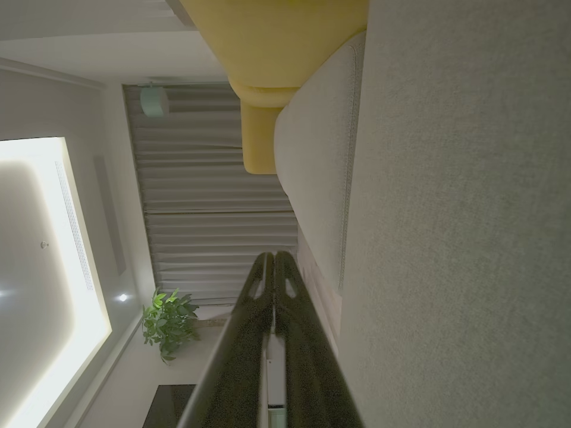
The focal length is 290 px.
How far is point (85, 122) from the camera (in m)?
3.071
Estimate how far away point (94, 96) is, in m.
3.202
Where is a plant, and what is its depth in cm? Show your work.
Location: (169, 318)
Edge pixels: (145, 339), (191, 304)
Span in the image = sqrt((191 - 145)^2 + (339 - 304)^2) = 58 px
Physical span ≈ 68.0 cm
Depth = focal length * physical span / span in the image = 290 * 68.0 / 58 = 340.0 cm
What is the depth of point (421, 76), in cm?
21.2
